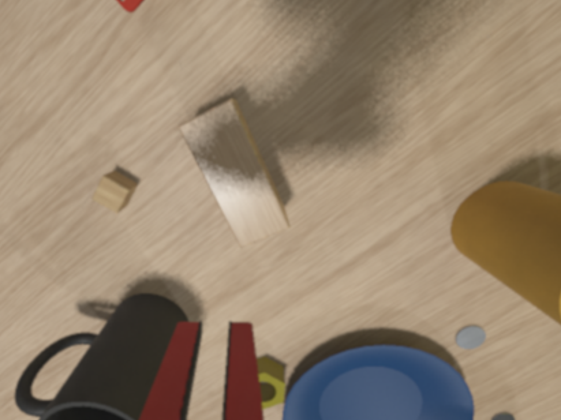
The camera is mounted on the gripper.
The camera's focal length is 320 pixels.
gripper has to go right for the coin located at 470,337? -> yes
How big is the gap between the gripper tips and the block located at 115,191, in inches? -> Close to 6.3 in.
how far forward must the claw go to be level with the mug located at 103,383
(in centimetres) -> Close to 5.7 cm.
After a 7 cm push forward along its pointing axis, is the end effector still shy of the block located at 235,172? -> yes
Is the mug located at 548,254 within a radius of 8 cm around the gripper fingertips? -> no
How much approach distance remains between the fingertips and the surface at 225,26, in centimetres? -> About 15.8 cm.
